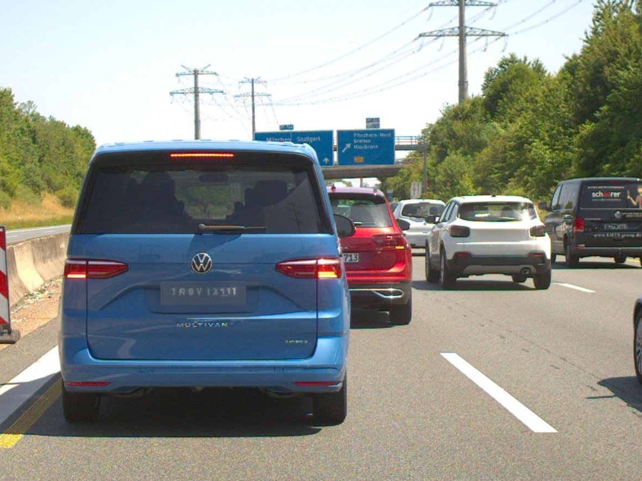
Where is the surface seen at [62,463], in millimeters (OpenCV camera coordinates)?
(-1469, 1259, 10639)

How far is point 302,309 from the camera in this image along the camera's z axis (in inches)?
461

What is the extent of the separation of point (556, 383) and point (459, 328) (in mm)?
6107

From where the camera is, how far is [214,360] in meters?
11.7

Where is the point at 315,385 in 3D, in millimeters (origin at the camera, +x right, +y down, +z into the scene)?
(-34, 897, 11673)

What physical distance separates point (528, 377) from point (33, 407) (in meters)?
4.45

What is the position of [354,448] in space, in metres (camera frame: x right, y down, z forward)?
(0.20, 1.23, 11.23)

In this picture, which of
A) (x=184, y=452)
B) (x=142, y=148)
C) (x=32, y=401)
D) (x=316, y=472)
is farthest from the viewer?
(x=32, y=401)

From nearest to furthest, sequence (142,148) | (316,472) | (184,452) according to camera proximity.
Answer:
(316,472) < (184,452) < (142,148)

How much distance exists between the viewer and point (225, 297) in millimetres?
11678

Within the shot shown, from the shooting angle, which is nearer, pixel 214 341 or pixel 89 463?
pixel 89 463

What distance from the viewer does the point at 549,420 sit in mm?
12688

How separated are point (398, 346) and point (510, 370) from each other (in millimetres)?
2699

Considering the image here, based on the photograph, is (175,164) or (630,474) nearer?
(630,474)

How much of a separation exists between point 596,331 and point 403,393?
23.2ft

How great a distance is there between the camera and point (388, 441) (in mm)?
11601

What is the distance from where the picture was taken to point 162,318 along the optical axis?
11.7 metres

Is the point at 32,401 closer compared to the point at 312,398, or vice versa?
the point at 312,398

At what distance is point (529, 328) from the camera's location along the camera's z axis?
69.2 ft

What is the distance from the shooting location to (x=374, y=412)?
1311cm

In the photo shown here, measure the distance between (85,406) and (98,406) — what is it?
235 millimetres

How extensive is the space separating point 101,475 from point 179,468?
47 cm

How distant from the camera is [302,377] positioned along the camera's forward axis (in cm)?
1161
